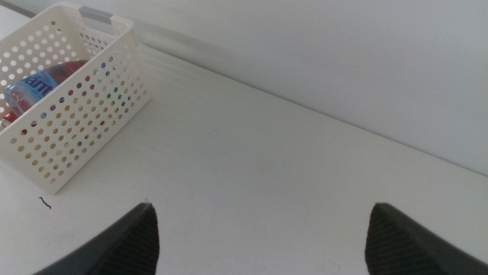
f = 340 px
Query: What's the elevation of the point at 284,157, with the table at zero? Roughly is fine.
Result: About 0 mm
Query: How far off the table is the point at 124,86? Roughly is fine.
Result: About 65 mm
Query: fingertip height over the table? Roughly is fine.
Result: About 295 mm
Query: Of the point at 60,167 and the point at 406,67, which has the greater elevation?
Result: The point at 406,67
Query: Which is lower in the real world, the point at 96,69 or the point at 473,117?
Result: The point at 473,117
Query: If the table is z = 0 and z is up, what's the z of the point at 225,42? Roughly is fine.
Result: About 76 mm
